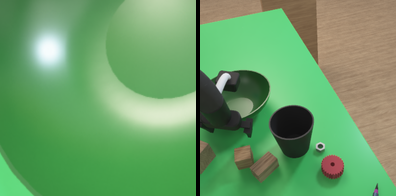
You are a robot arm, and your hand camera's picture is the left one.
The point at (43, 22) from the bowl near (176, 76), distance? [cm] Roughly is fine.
About 9 centimetres.
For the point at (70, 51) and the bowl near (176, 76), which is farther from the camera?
My answer is the point at (70, 51).
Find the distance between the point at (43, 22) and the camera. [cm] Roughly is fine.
The point at (43, 22) sits about 15 centimetres away.
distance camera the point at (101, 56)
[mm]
151 millimetres or so.
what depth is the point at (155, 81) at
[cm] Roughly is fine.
Close to 13 centimetres.
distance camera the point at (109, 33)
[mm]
152 millimetres or so.
